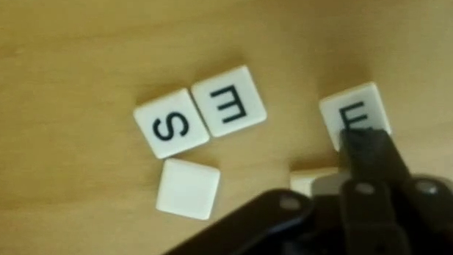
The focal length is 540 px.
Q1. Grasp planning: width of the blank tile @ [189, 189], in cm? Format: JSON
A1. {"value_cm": 1.9}

